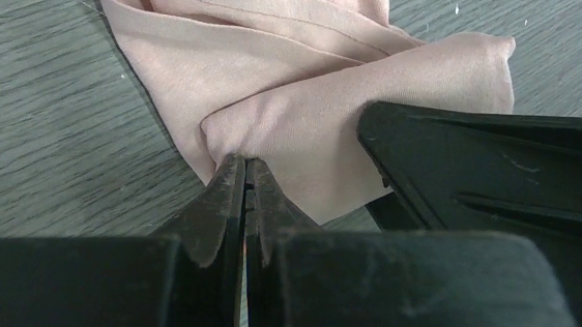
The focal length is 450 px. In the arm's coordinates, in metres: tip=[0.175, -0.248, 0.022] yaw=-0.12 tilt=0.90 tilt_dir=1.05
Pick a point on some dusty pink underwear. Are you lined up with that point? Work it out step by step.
Dusty pink underwear: pixel (257, 19)
Going straight down, the gripper lands at: (231, 163)
Gap right in the image ≈ 0.001 m
Gap up in the image ≈ 0.048 m
Image right, in the arm's axes = (cos(yaw), sin(yaw)) = (cos(-0.12), sin(-0.12)) = (0.993, -0.120)
Image up, in the arm's axes = (-sin(yaw), cos(yaw)) = (0.120, 0.993)
Move = gap right × image right + gap up × image up = 0.001 × (0.993, -0.120) + 0.048 × (0.120, 0.993) = (0.007, 0.048) m
Goal = tip + move = (0.175, -0.248) + (0.007, 0.048) = (0.182, -0.200) m
Distance to move = √(0.007² + 0.048²) = 0.049 m
Lined up (within 0.02 m)? 0.049 ≥ 0.02, so no
